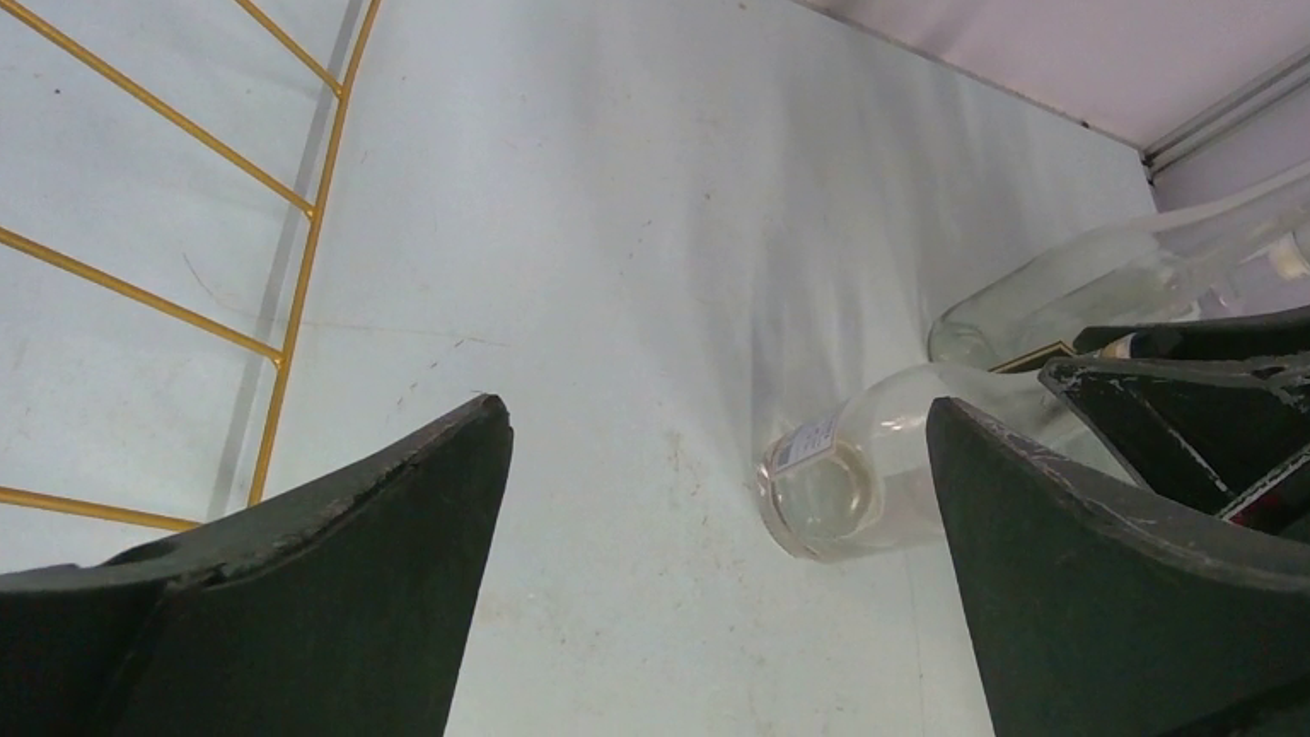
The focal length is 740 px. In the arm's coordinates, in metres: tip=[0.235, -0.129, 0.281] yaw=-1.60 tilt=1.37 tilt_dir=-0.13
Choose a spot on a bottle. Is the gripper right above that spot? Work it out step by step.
Bottle: at (1136, 268)
Going straight down, the gripper lands at: (470, 581)
Error right in the picture: about 0.331 m
Error up in the picture: about 0.179 m
Picture right, in the arm's axes = (cos(yaw), sin(yaw)) = (cos(-1.60), sin(-1.60)) = (-0.029, -1.000)
Picture up, in the arm's axes = (-sin(yaw), cos(yaw)) = (1.000, -0.029)
Move = error right * picture right + error up * picture up = 0.331 * (-0.029, -1.000) + 0.179 * (1.000, -0.029) = (0.169, -0.336) m
New position = tip + move = (0.235, -0.129) + (0.169, -0.336) = (0.404, -0.465) m
Length of the move = sqrt(0.169^2 + (-0.336)^2) = 0.376 m
Lined up (within 0.02 m)? 0.376 >= 0.02, so no
